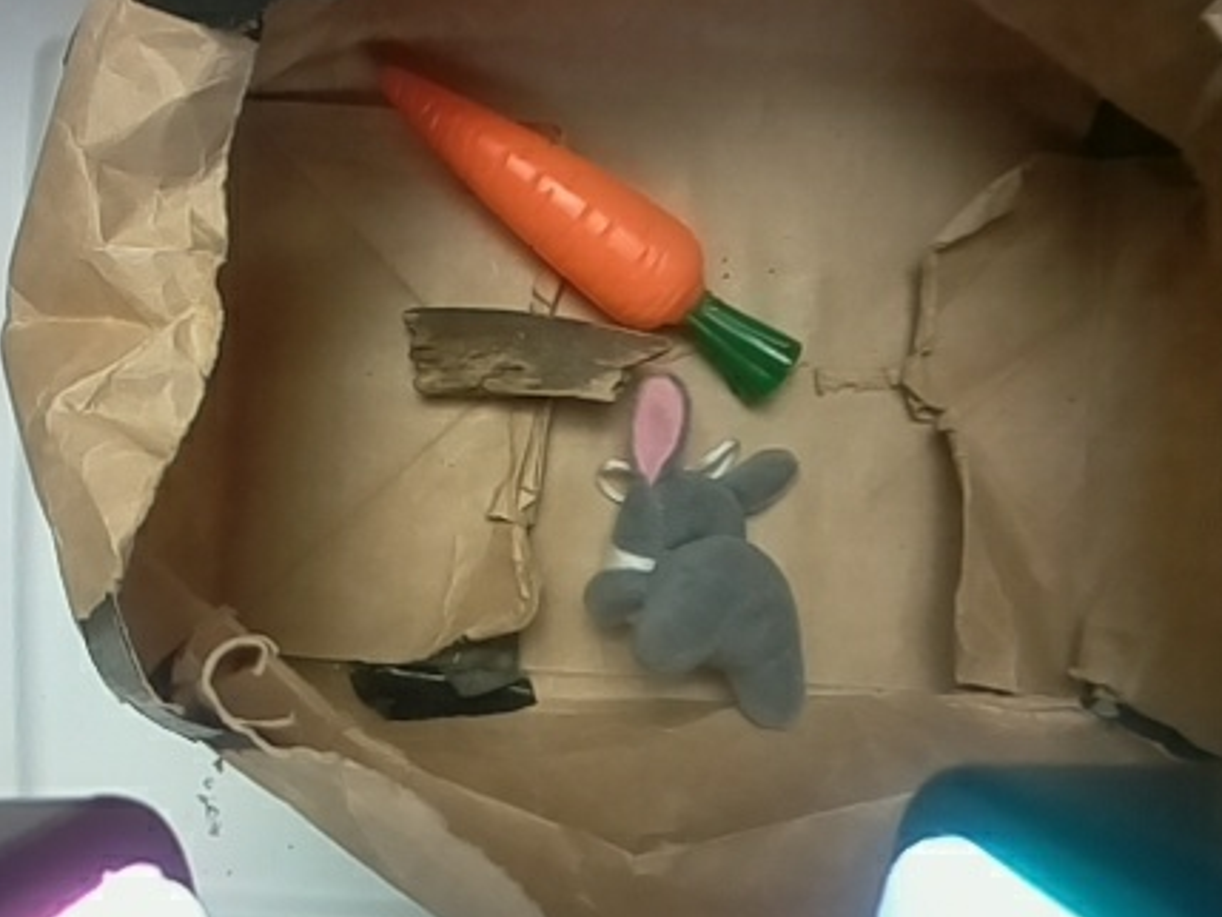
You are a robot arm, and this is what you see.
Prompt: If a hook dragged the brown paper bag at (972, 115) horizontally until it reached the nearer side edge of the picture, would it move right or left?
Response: right

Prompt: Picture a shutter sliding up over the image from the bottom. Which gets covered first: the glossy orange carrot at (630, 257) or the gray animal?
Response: the gray animal

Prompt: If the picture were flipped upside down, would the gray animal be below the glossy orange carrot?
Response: no

